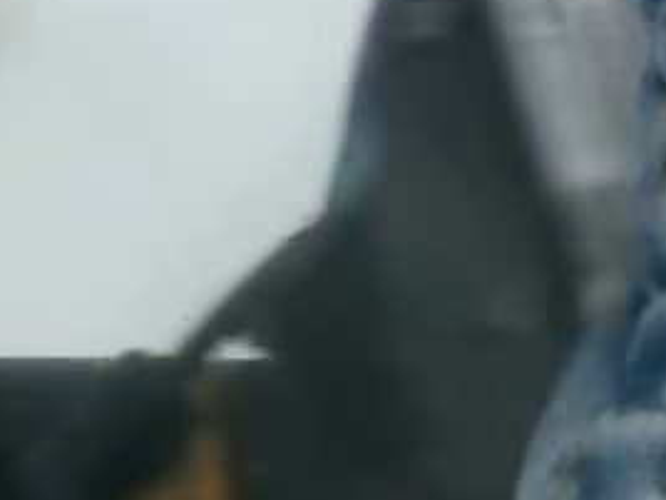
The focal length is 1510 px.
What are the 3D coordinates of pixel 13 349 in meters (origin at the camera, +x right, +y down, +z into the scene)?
(-0.177, 0.055, 0.830)

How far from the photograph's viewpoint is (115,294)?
0.718 meters

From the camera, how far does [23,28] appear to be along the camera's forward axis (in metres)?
0.914

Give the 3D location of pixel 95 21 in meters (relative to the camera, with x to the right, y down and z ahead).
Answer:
(-0.125, -0.121, 0.804)

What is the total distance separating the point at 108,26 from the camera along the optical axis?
788mm

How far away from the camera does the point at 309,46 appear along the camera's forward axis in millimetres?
597

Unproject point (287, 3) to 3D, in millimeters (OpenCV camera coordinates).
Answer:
(-19, -98, 620)

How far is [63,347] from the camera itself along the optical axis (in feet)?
2.512

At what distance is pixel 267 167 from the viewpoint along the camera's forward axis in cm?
60.6

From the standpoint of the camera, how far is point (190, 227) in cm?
65.6

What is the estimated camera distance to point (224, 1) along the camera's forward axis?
670 mm

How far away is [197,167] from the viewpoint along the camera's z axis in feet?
2.176
